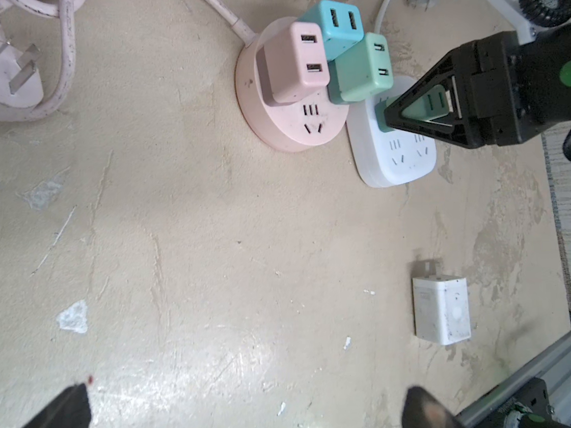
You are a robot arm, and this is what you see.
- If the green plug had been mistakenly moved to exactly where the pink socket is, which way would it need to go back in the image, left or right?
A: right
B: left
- A: right
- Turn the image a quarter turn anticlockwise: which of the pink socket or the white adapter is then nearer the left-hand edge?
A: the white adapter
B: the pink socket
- B: the pink socket
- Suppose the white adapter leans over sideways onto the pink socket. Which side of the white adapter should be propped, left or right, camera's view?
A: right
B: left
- B: left
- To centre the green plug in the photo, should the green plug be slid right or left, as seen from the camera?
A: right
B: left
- B: left
